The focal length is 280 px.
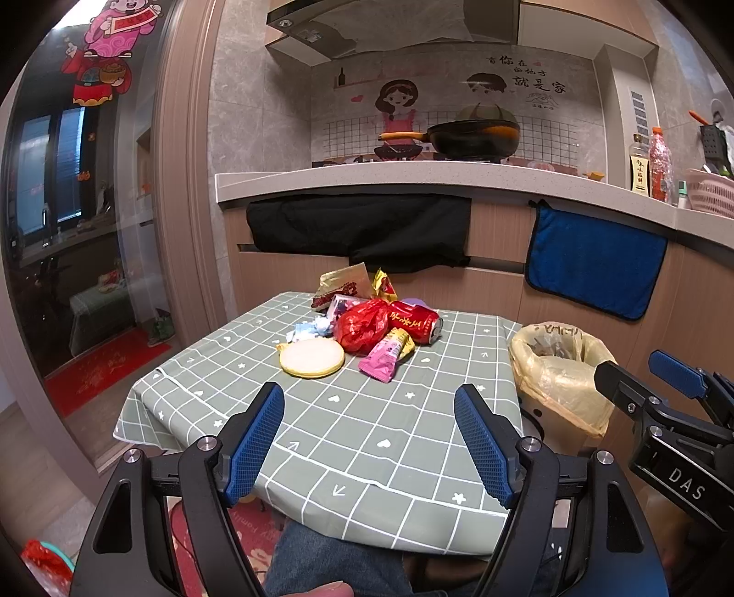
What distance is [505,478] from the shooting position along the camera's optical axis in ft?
0.207

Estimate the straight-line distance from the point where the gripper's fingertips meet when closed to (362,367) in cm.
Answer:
30.0

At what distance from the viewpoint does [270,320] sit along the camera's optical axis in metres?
0.609

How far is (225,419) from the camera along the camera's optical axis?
0.318 meters

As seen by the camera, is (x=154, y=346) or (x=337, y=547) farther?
(x=154, y=346)

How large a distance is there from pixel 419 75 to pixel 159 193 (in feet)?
3.651

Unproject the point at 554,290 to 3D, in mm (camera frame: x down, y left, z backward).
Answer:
(-47, -419, -532)

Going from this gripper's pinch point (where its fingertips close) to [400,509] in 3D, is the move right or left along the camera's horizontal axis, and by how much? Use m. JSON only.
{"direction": "right", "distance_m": 0.031}

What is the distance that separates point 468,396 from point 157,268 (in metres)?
1.052

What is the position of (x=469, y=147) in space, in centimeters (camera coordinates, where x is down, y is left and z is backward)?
(-47.8, -29.7, -68.7)

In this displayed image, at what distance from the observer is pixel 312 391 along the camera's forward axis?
1.272 ft

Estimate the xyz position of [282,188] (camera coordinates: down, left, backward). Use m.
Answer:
(-0.338, 0.233, -0.702)

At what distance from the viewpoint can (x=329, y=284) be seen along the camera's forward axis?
0.496 meters

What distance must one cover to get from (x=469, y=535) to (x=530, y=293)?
1.750ft

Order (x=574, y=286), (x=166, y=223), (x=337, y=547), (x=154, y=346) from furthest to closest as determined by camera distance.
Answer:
(x=154, y=346)
(x=166, y=223)
(x=574, y=286)
(x=337, y=547)

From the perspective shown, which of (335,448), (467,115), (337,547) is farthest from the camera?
(467,115)

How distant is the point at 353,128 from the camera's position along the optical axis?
3.649 ft

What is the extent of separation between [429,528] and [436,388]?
0.219 m

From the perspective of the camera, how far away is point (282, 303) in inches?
27.99

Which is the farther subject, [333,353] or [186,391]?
[333,353]

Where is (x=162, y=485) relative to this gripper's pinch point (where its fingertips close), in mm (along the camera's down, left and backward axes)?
(20, 64, 73)

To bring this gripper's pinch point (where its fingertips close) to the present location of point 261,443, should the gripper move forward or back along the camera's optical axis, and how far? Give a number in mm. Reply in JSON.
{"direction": "back", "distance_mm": 43}

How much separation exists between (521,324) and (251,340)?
1.945ft

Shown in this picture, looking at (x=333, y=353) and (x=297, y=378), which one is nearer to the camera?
(x=297, y=378)

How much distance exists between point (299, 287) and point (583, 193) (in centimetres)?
78.7

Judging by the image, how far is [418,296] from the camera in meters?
0.684

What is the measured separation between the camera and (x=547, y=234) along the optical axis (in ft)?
1.630
